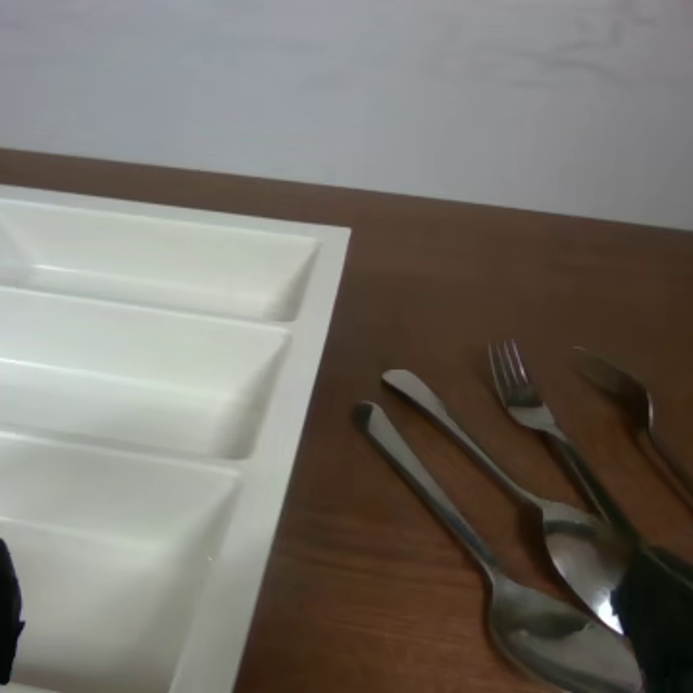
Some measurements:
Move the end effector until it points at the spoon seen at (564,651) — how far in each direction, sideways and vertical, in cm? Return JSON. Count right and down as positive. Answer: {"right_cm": 10.0, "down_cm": 14.8}
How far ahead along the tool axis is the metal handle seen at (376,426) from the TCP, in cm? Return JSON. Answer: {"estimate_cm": 22.8}
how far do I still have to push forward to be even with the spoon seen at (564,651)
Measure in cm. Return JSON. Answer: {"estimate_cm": 10.7}
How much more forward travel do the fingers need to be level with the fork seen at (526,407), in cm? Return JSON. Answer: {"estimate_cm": 25.0}
